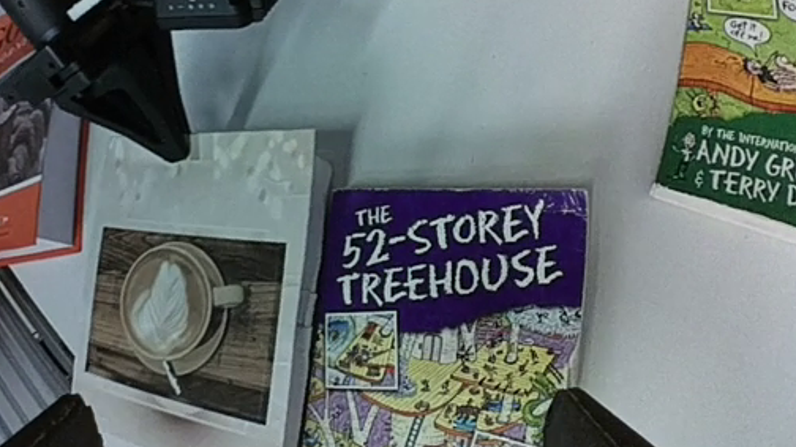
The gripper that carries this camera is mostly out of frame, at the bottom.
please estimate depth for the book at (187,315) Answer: ~284 mm
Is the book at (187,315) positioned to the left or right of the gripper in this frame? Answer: left
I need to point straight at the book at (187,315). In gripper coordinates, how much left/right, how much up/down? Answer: 74 mm left and 117 mm down
